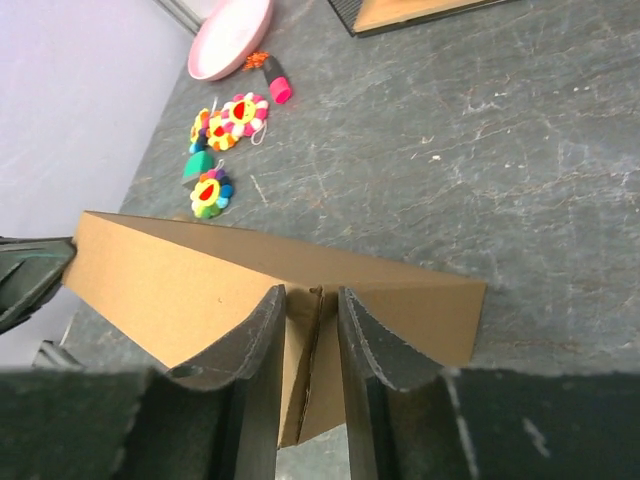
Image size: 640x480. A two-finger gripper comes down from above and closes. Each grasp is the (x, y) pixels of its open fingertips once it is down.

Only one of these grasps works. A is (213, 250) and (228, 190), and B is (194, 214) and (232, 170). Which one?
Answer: B

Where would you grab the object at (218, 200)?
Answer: [[206, 222], [223, 167]]

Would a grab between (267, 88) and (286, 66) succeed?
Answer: Yes

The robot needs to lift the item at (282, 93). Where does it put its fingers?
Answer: [[265, 90], [289, 67]]

